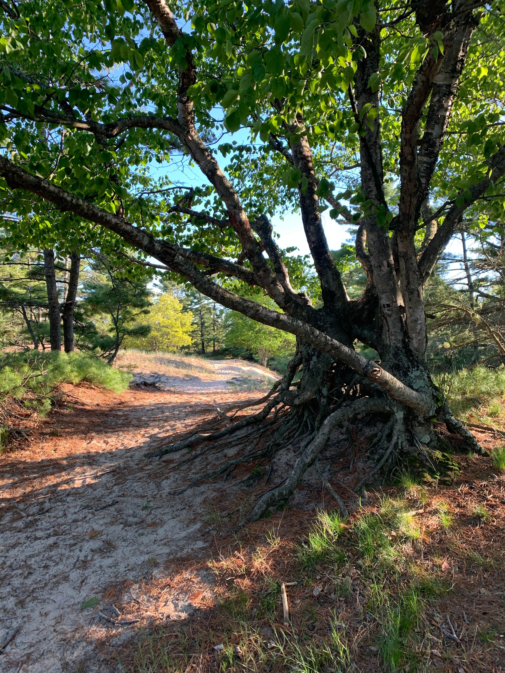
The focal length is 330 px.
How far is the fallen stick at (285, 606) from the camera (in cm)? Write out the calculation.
Opposite edges: (283, 582), (286, 625)
Actual size ~ 28.3 cm
Size in the image = sqrt((286 - 283)**2 + (625 - 582)**2) = 43 px
Depth = focal length * actual size / size in the image = 330 * 28.3 / 43 = 217.2 cm
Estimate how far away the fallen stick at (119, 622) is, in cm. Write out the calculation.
Opposite edges: (97, 613), (139, 621)
Actual size ~ 29.0 cm
Size in the image = sqrt((139 - 97)**2 + (621 - 613)**2) = 43 px
Depth = focal length * actual size / size in the image = 330 * 29.0 / 43 = 222.6 cm
